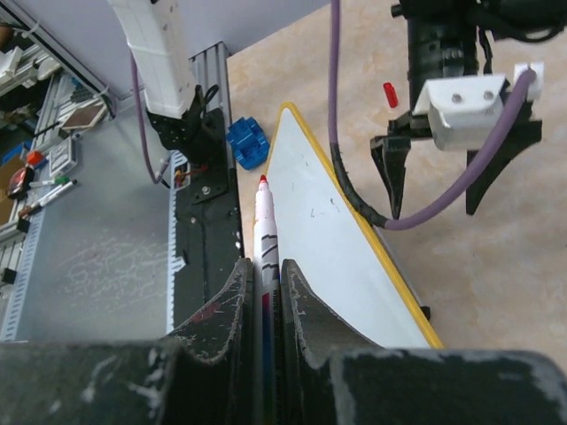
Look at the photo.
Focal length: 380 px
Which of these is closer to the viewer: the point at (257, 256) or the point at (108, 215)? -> The point at (257, 256).
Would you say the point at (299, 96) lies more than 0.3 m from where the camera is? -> Yes.
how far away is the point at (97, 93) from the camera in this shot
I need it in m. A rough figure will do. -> 0.88 m.
